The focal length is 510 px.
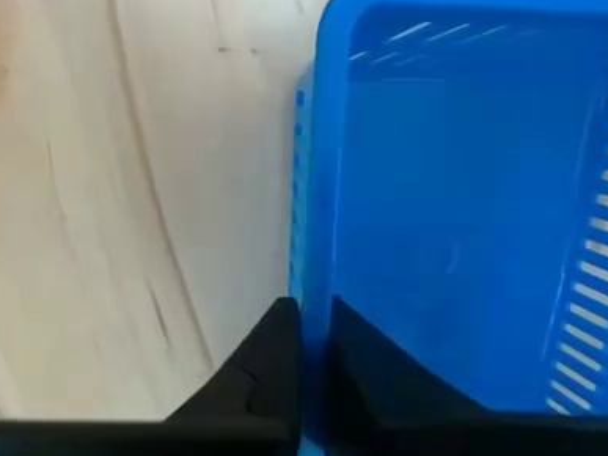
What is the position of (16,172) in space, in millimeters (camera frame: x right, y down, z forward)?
(-70, -14, 116)

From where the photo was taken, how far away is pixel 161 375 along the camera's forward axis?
144 millimetres

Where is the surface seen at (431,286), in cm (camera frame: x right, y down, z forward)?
(3.9, 1.8, 16.3)

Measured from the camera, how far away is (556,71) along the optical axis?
5.59 inches

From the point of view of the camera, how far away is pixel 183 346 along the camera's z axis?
0.144 metres

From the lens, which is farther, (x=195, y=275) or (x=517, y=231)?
(x=517, y=231)

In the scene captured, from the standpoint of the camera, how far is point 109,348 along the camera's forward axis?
0.137 metres

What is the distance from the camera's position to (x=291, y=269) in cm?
14.4

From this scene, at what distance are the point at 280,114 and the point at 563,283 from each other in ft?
0.364

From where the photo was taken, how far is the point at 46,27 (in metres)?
0.109

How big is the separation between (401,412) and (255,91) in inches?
3.55

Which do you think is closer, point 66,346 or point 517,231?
point 66,346

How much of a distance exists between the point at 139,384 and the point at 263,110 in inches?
3.35

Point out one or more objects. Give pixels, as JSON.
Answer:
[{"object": "side wall", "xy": [302, 286]}]

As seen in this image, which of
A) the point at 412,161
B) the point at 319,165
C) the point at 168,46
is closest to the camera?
the point at 319,165

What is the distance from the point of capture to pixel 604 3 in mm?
81

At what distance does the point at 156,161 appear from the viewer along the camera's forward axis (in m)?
0.126

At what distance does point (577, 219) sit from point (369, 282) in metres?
0.069
